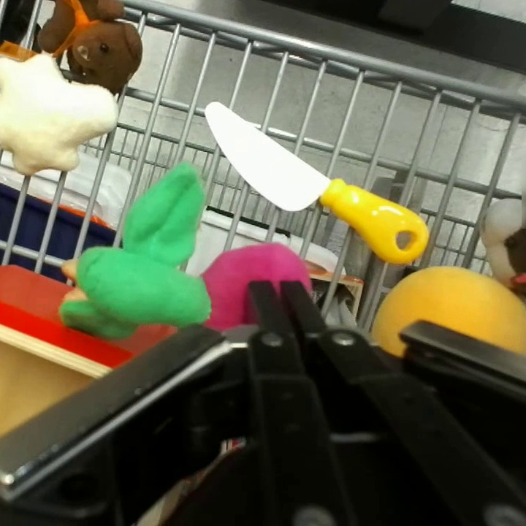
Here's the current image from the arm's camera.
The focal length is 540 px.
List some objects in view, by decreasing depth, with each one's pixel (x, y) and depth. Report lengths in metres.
brown plush toy: [99, 48]; 0.266 m
toy knife: [394, 232]; 0.265 m
white plush toy: [504, 218]; 0.249 m

